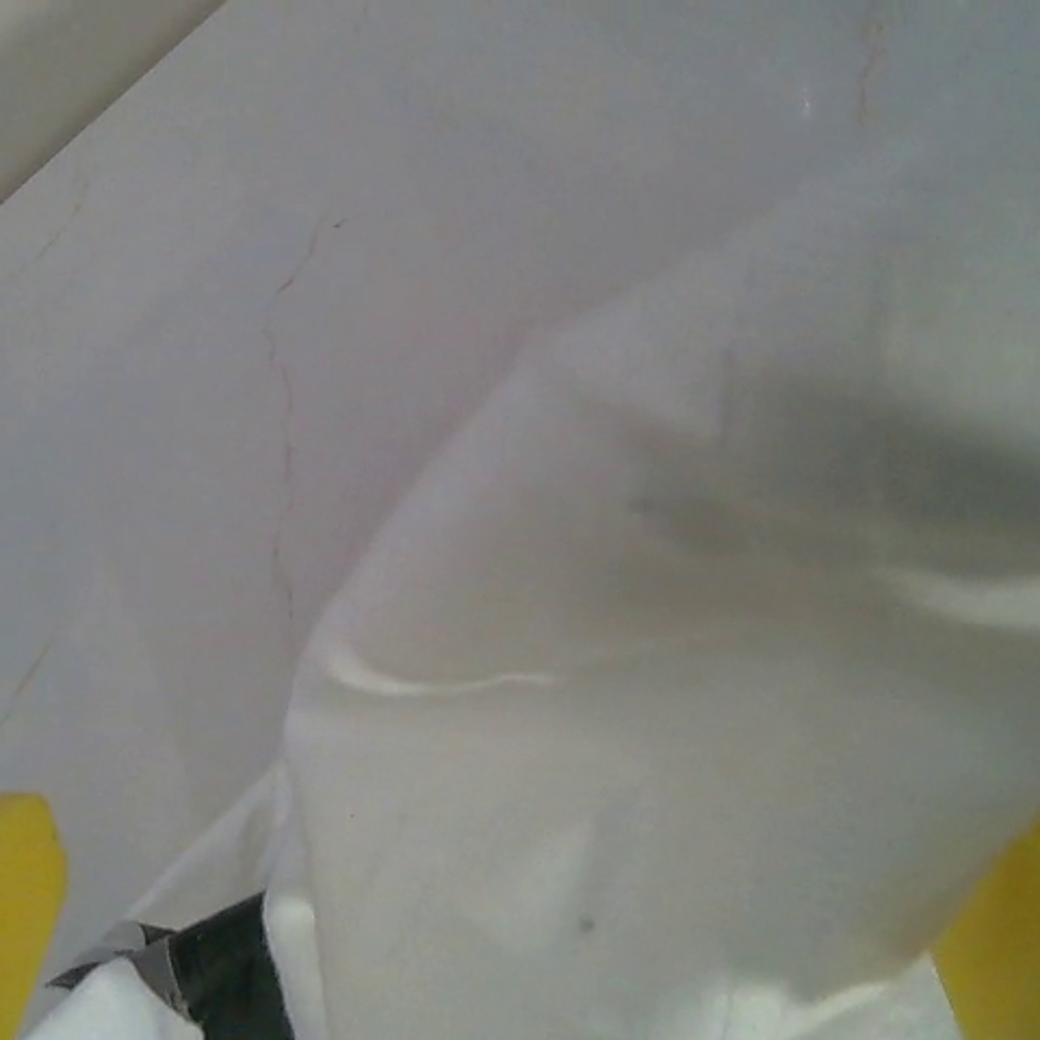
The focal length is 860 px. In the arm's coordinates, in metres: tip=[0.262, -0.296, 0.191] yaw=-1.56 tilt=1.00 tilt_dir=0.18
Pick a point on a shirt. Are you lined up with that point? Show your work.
Shirt: at (707, 718)
Spot straight below the gripper: (639, 934)
Error right in the image ≈ 0.025 m
Error up in the image ≈ 0.056 m
Image right, in the arm's axes = (cos(yaw), sin(yaw)) = (cos(-1.56), sin(-1.56)) = (0.011, -1.000)
Image up, in the arm's axes = (-sin(yaw), cos(yaw)) = (1.000, 0.011)
Move = error right × image right + error up × image up = 0.025 × (0.011, -1.000) + 0.056 × (1.000, 0.011) = (0.056, -0.024) m
New position = tip + move = (0.262, -0.296) + (0.056, -0.024) = (0.318, -0.320) m
Distance to move = √(0.056² + (-0.024)²) = 0.061 m
Lined up (within 0.02 m)? 0.061 ≥ 0.02, so no
